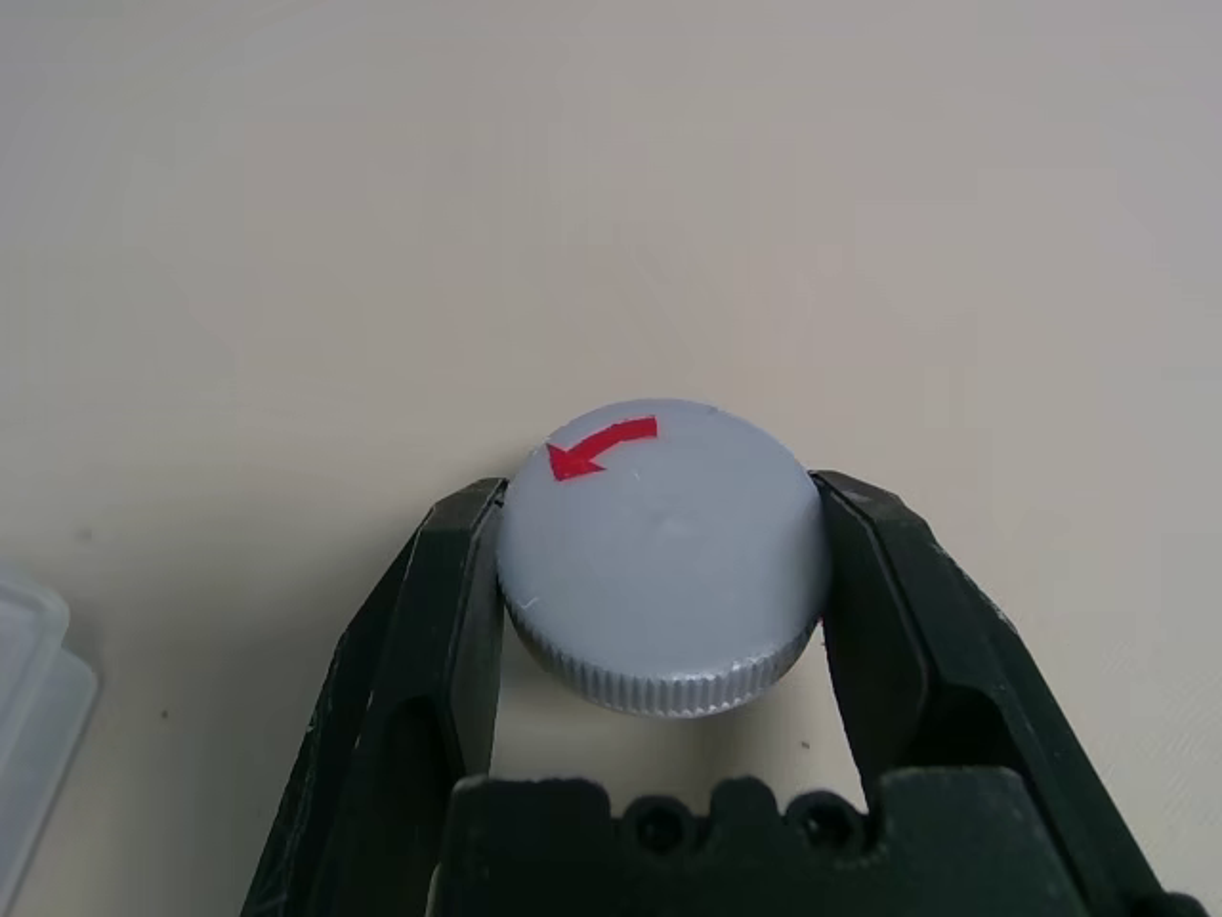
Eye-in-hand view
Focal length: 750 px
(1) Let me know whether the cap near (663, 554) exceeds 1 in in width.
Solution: Yes
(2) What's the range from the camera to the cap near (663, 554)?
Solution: Depth: 10.6 cm.
